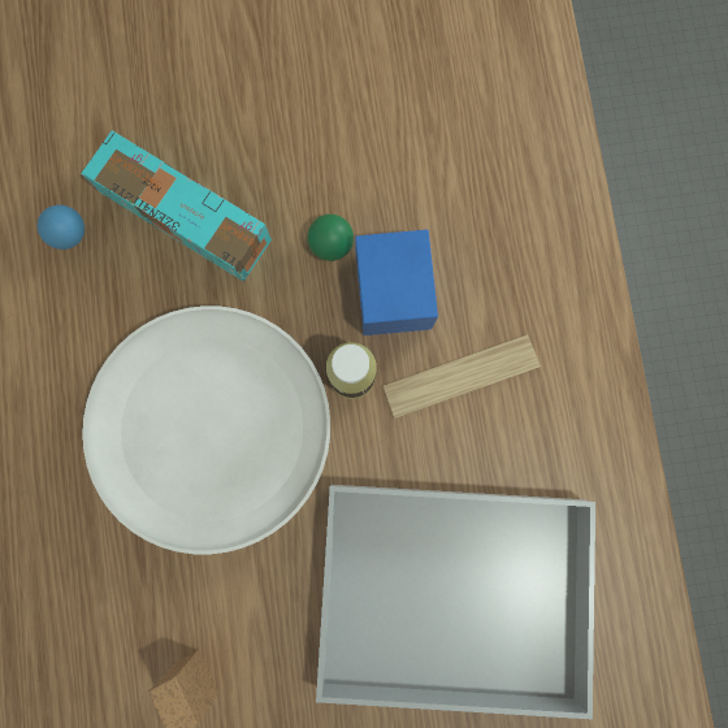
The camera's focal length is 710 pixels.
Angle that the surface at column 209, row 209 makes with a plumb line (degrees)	90
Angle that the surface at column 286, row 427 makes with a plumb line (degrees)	90
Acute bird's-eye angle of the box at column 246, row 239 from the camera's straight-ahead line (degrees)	59
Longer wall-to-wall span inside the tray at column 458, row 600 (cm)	22
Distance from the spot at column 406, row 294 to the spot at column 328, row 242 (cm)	9
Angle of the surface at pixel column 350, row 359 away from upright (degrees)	90
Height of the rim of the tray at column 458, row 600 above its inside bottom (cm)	4
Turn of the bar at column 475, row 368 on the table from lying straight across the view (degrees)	20
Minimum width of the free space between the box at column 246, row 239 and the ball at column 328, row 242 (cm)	4
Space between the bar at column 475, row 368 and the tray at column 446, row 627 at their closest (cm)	6
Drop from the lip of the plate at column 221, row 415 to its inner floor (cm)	2
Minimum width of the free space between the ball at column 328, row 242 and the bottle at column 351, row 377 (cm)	8
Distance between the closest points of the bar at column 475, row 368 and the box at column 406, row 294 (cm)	3
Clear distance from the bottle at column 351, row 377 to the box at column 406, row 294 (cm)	2
